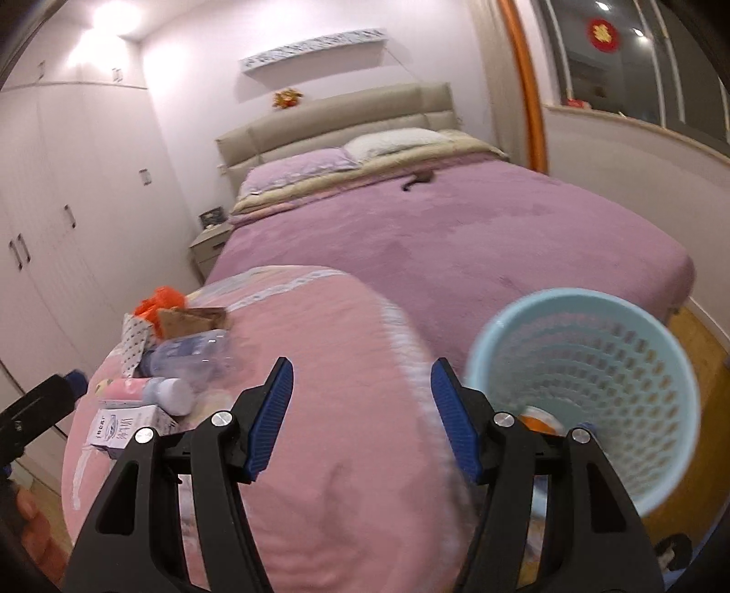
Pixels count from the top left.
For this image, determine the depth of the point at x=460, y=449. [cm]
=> About 7.5 centimetres from the camera.
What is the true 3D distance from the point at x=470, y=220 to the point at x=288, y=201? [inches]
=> Best guess: 39.3 inches.
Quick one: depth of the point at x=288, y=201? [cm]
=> The camera is 144.3 centimetres from the point at x=288, y=201.
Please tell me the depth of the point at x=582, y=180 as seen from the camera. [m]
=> I'd estimate 1.402 metres.
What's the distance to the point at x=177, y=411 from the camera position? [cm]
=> Somewhere near 22.7 centimetres.
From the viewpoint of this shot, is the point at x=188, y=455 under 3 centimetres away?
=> no
